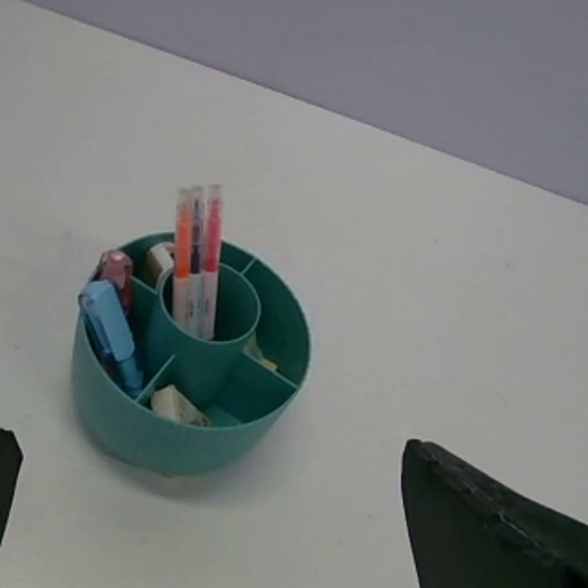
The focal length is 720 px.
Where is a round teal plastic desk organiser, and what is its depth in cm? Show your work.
Position in the image: (244, 394)
Opposite edges: (93, 437), (289, 291)
Size in the image = √((289 − 93)² + (437 − 291)²) = 244 px
Physical size ≈ 16.4 cm
Distance = focal length × physical size / size in the image = 720 × 16.4 / 244 = 48.4 cm
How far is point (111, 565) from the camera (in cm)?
44.7
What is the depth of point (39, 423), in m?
0.481
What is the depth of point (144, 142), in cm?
65.6
